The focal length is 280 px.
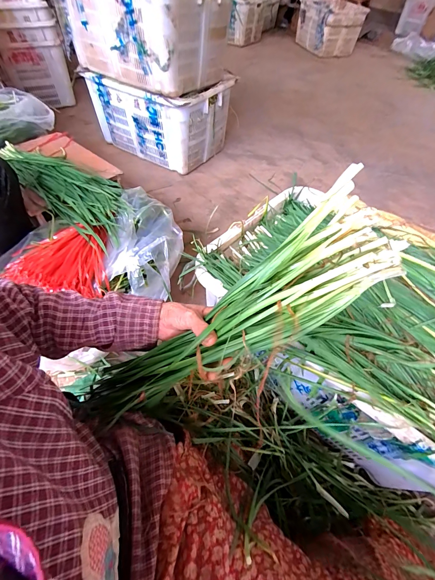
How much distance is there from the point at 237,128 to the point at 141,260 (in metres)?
1.431

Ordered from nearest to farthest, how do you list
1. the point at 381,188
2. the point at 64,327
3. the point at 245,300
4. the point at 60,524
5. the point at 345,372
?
the point at 60,524 < the point at 245,300 < the point at 64,327 < the point at 345,372 < the point at 381,188

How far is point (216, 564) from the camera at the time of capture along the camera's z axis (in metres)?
0.329

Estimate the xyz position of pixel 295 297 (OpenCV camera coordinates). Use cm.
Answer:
(8.2, 0.8, 29.2)

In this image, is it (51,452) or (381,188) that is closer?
(51,452)

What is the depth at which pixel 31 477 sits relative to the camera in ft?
0.655

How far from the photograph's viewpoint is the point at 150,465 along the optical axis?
385 mm

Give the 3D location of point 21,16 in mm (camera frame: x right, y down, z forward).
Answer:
(-983, -1371, 1390)

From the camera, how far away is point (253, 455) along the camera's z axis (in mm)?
543

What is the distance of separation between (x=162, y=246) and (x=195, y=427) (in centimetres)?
50.5

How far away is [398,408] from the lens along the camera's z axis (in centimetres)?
43.8

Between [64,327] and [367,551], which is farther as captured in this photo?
[367,551]

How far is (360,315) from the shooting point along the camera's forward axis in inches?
21.09

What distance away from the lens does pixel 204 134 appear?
54.92 inches

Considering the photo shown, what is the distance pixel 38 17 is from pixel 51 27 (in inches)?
2.30

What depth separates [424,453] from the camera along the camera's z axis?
1.369ft

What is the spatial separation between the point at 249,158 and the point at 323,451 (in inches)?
60.59

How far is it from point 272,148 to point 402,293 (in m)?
1.503

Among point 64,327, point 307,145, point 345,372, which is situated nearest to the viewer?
point 64,327

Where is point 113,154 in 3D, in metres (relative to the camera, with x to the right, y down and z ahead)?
(-0.607, -0.793, 1.620)

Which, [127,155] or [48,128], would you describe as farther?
[127,155]

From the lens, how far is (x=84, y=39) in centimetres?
110.0

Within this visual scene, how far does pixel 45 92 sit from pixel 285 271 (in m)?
2.081
